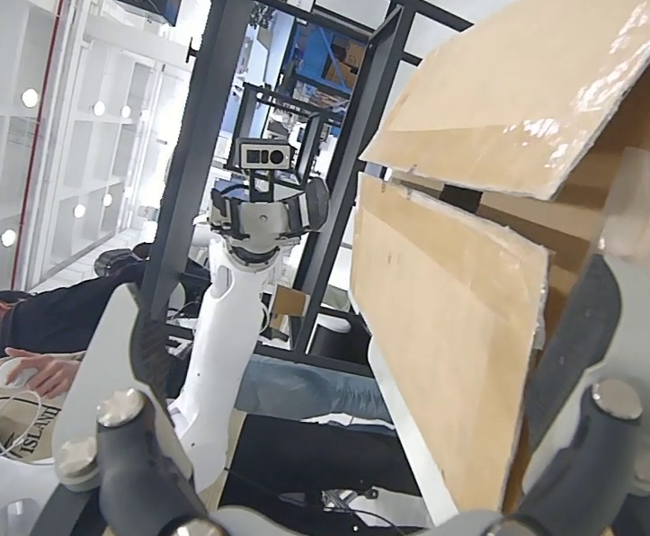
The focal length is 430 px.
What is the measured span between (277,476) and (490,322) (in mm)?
988

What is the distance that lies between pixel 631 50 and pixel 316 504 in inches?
44.15

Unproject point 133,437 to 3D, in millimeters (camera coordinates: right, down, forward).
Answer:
(-33, 29, 78)

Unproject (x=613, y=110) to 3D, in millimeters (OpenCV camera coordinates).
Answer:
(80, -42, 109)

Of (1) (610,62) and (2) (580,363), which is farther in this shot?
(1) (610,62)

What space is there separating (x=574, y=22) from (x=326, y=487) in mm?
1085

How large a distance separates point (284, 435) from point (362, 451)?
0.192 meters

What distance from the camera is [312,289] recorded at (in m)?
0.963

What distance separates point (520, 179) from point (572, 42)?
0.213 feet

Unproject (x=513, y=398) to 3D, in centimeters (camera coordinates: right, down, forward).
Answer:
(6.0, 4.5, 13.7)

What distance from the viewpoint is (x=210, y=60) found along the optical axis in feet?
2.622

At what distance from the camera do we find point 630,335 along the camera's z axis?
0.237 ft

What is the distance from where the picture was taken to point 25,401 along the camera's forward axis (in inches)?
35.07

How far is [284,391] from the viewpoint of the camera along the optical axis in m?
1.181

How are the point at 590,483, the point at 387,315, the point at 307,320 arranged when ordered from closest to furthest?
the point at 590,483 → the point at 387,315 → the point at 307,320

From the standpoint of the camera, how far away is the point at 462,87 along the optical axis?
9.20 inches

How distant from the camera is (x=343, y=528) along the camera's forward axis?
101.1 centimetres

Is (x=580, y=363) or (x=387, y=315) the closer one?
(x=580, y=363)

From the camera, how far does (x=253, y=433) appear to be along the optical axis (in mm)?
1018

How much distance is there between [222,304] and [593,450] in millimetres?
576

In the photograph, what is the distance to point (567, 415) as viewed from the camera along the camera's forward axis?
0.235ft

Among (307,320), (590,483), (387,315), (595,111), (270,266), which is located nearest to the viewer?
(590,483)

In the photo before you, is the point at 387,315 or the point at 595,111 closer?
the point at 595,111
